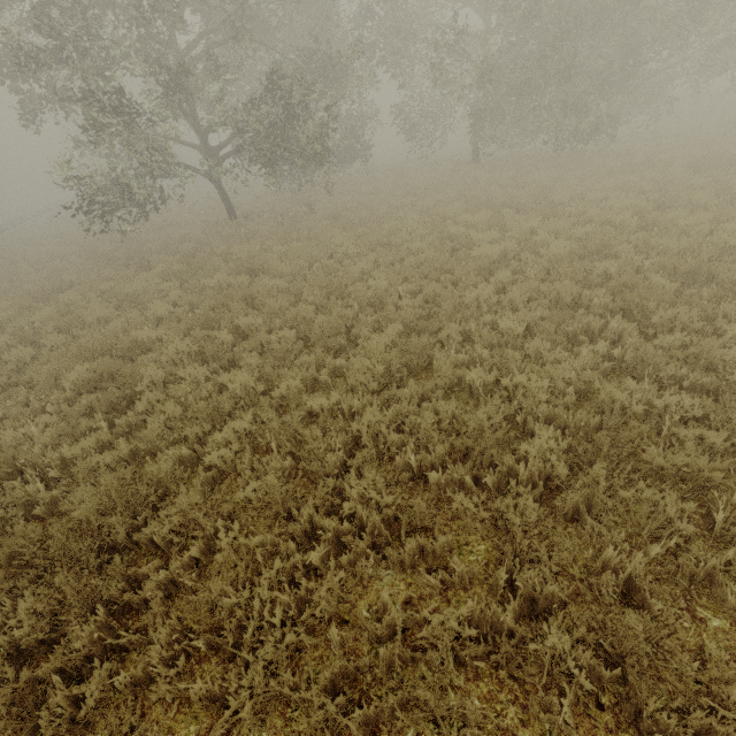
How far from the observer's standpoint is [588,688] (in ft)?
7.62

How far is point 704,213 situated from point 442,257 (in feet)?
20.5

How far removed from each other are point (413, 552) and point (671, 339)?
4.53 meters

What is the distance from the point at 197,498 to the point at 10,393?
6158 mm

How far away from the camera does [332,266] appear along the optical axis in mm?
9242

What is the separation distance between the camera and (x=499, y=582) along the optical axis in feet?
9.70

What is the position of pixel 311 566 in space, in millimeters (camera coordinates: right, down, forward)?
(-542, 1889, 3504)

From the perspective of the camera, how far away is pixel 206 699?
105 inches

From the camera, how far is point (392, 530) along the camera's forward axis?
3.73 meters

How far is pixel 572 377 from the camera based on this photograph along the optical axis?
180 inches

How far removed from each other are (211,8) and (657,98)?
22.7m

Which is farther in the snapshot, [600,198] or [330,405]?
[600,198]

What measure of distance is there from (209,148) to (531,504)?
18.5 metres

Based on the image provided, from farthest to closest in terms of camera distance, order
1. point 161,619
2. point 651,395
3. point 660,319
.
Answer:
point 660,319
point 651,395
point 161,619

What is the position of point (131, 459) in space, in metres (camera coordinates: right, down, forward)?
(-3.24, 1.25, 5.05)

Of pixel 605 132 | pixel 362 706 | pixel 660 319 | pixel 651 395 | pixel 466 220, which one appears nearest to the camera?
pixel 362 706

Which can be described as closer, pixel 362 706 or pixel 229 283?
pixel 362 706

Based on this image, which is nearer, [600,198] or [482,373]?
[482,373]

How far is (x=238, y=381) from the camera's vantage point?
18.0 feet

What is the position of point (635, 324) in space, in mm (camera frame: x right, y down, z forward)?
(4070, -656, 5602)

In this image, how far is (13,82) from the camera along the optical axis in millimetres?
13508

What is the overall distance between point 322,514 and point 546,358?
372 cm

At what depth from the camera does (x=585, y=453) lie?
3756 millimetres
